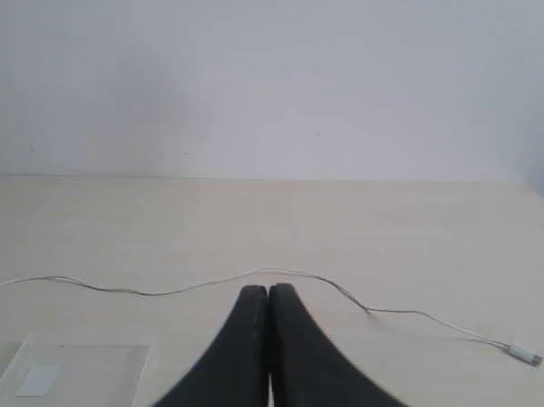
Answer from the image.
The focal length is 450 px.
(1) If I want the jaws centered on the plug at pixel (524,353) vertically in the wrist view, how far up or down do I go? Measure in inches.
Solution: Down: 7.7 inches.
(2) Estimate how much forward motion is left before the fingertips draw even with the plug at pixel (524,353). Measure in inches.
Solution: 8.6 inches.
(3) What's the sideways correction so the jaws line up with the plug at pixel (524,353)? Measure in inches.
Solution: Right: 9.1 inches.
